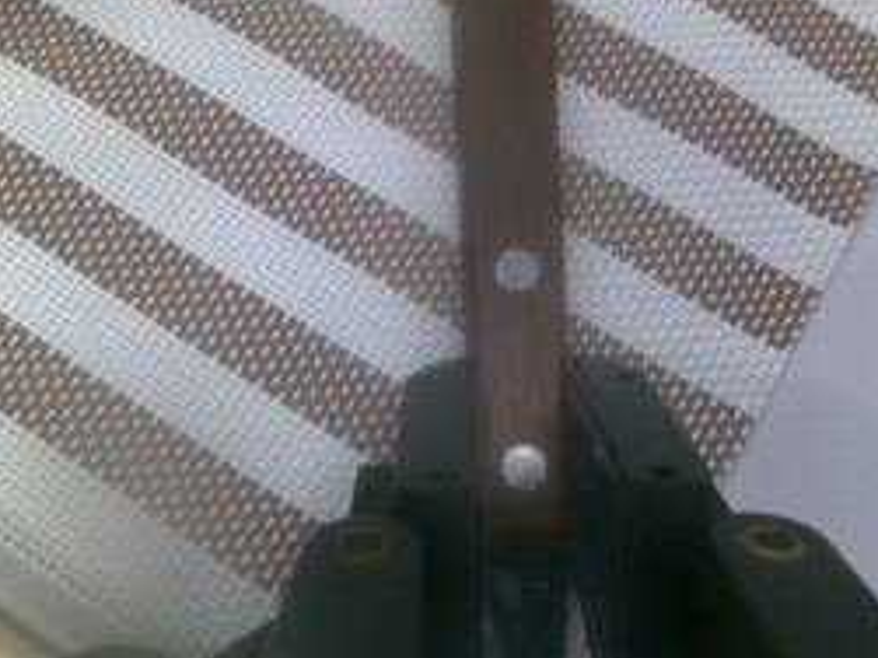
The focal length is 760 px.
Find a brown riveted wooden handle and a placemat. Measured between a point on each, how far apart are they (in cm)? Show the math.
Brown riveted wooden handle: pixel (498, 61), depth: about 9.0 cm
Placemat: pixel (82, 169), depth: about 11.4 cm
Offset in the image plane: about 6.1 cm
Depth offset = 11.4 - 9.0 = 2.4 cm
Distance = sqrt(offset in the image plane^2 + depth offset^2) = sqrt(6.1^2 + 2.4^2) = 6.6 cm
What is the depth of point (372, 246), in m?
0.112
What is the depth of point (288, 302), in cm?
11.0
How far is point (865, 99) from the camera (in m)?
0.117
